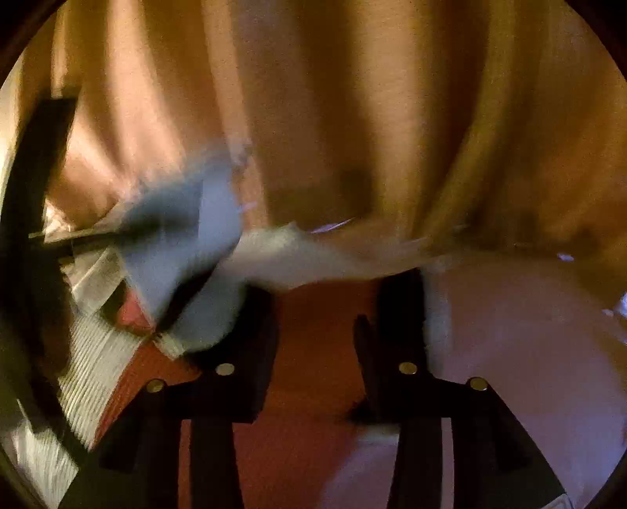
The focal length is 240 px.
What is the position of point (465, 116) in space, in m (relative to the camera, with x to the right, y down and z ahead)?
(0.155, -0.147, 0.177)

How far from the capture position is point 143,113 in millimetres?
260

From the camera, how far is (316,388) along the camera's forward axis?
16.4 cm

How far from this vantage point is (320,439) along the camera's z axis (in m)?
0.139

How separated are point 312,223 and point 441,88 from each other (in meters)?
0.231

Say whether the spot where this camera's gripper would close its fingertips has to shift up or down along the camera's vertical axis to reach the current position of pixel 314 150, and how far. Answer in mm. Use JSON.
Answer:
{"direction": "up", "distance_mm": 161}

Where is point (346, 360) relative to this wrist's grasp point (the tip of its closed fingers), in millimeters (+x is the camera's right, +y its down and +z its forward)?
(25, 39, 44)

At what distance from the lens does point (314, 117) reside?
0.226 meters

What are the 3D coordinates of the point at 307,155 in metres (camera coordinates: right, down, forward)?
(-0.006, -0.119, 0.257)

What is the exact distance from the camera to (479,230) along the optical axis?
263 mm

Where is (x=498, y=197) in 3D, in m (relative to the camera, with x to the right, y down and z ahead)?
(0.220, -0.075, 0.218)

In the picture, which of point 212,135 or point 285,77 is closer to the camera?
point 285,77

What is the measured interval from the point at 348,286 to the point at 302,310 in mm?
45

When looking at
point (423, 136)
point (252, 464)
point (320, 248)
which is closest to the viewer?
point (252, 464)

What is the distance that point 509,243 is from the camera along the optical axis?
0.838 ft

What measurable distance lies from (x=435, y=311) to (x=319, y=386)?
0.135m

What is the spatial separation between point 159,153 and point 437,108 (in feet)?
1.357

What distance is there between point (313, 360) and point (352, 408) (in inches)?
1.90

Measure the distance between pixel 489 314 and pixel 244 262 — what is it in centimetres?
28.4

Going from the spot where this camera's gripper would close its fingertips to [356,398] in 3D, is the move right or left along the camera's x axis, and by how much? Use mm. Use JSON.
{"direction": "right", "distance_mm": 31}

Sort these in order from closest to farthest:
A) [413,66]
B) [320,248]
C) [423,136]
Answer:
1. [413,66]
2. [423,136]
3. [320,248]

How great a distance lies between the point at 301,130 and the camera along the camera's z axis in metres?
0.234

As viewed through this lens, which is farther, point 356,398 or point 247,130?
point 247,130

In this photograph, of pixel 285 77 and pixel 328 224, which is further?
pixel 328 224

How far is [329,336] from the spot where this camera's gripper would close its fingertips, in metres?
0.063

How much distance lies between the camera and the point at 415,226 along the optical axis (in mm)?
290

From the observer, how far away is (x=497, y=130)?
0.158 meters
